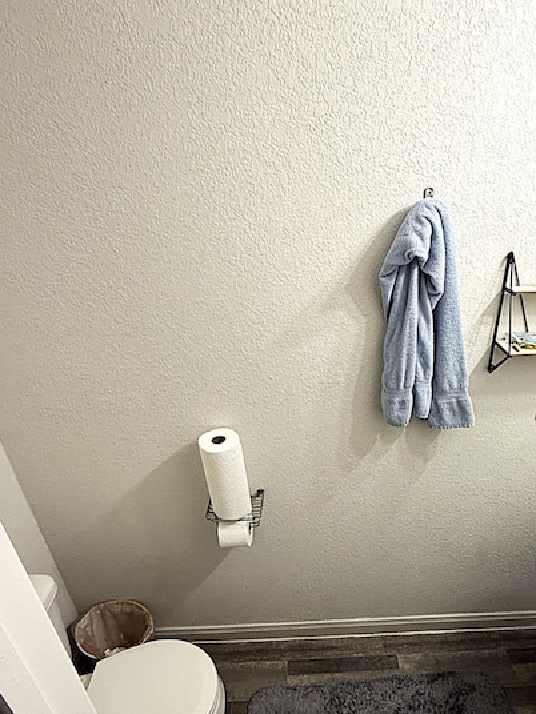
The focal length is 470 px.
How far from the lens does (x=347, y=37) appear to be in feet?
3.48

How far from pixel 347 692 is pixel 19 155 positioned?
1863mm

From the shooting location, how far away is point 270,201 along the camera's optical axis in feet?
3.91

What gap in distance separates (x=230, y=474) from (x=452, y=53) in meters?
1.15

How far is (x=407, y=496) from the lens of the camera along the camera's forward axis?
4.93 ft

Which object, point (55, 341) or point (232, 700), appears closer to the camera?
point (55, 341)

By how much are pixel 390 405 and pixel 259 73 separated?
0.85m

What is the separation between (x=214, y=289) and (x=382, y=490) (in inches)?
32.7

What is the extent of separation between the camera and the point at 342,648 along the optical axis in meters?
1.71

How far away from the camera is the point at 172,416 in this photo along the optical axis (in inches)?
55.8

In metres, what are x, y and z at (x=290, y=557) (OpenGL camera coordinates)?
(0.08, -0.72, -1.61)

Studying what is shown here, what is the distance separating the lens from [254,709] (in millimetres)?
1541

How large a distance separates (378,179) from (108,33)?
63 centimetres

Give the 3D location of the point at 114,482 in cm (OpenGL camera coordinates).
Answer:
(-47, -41, -152)

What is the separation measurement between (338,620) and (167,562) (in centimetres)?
69

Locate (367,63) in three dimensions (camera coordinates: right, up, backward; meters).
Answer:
(0.22, 0.62, -1.07)

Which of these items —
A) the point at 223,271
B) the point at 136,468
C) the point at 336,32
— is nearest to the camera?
the point at 336,32

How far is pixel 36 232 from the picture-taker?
124cm

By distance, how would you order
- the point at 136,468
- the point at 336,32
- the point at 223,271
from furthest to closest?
the point at 136,468, the point at 223,271, the point at 336,32

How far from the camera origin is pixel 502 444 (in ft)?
4.64

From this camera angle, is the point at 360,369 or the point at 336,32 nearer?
the point at 336,32

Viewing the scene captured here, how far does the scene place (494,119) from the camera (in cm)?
109

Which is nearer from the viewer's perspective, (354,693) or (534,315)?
(534,315)
